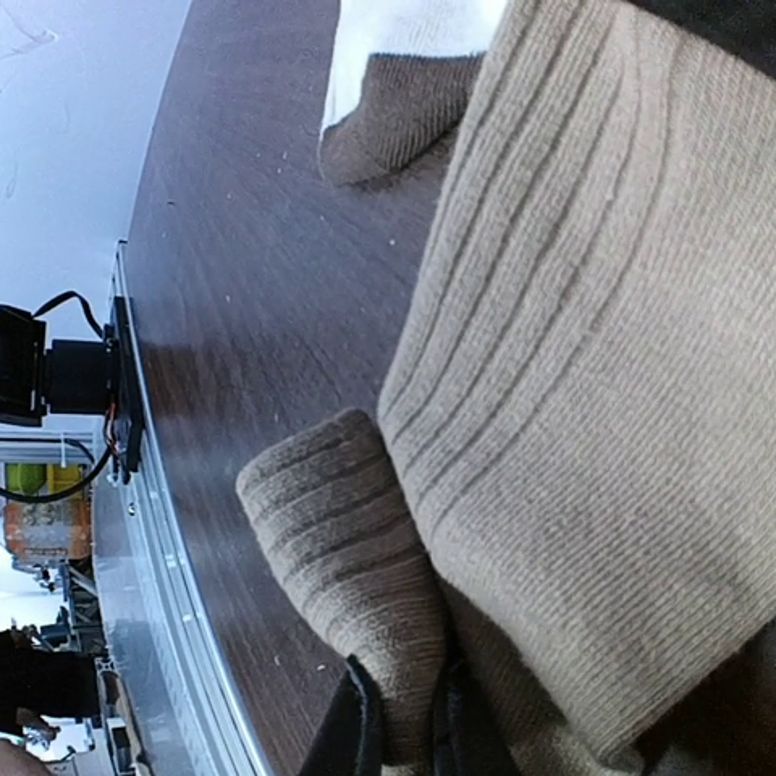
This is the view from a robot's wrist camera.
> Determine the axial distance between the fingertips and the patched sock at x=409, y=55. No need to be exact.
2 inches
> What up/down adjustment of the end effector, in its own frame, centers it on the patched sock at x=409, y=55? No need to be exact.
up by 4 inches
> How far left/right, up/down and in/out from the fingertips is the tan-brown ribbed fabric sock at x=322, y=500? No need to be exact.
left by 1 inch, up by 1 inch, forward by 1 inch
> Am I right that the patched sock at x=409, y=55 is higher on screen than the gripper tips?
yes
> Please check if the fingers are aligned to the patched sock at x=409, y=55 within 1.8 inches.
no
